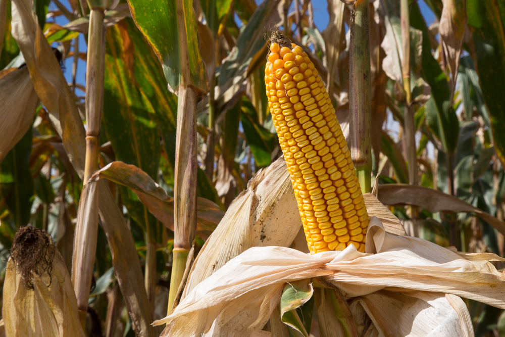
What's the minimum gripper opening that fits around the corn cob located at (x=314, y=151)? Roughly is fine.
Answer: 5 centimetres.
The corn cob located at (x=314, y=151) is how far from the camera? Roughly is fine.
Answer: 38 centimetres.
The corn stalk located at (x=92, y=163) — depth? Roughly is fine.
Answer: 52 centimetres.
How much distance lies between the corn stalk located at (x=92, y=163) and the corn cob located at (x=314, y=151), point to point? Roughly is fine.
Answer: 26 centimetres.
